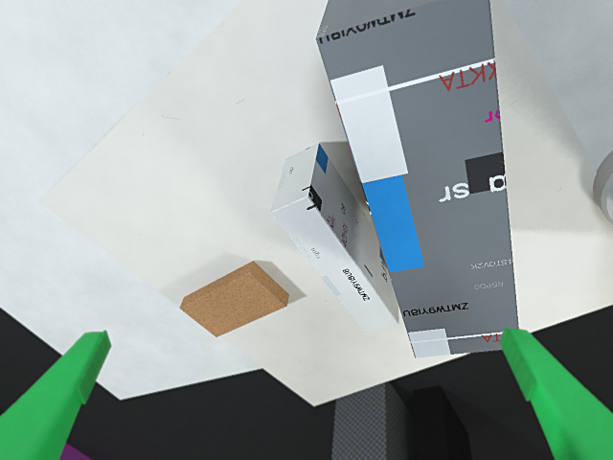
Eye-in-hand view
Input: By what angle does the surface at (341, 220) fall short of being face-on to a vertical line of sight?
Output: approx. 90°
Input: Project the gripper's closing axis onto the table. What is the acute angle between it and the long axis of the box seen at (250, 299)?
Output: approx. 38°
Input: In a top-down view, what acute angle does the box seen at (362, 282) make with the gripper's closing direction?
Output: approx. 59°
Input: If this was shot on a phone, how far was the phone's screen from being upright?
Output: approx. 50°
